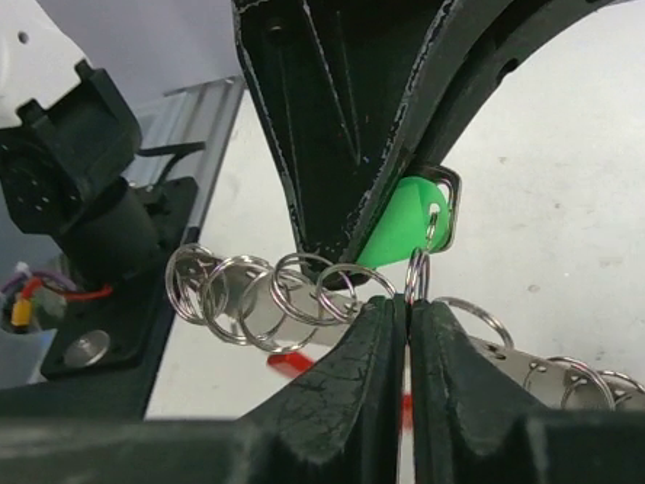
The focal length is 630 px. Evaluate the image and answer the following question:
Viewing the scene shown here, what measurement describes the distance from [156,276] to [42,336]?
0.088 m

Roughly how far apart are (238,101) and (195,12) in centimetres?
10.0

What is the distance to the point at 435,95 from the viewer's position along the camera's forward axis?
0.160 metres

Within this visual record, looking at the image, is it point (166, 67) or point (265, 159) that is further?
point (166, 67)

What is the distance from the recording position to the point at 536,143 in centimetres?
47.1

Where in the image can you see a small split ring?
(419, 271)

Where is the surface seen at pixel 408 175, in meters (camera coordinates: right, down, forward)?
(0.024, -0.018, 0.172)

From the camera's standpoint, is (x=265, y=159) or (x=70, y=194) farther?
(x=265, y=159)

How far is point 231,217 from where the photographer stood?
52.2 centimetres

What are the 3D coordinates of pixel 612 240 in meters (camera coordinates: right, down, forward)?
(0.181, -0.001, 0.373)

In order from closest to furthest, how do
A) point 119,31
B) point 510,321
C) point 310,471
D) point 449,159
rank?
point 310,471
point 510,321
point 449,159
point 119,31

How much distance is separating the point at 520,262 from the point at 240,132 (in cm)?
33.5

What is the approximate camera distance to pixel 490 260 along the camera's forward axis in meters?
0.394

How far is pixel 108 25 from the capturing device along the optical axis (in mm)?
691

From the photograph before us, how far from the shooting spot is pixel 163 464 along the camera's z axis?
3.4 centimetres

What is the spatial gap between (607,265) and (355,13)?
10.35 inches

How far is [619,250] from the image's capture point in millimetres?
366

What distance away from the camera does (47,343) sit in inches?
18.54
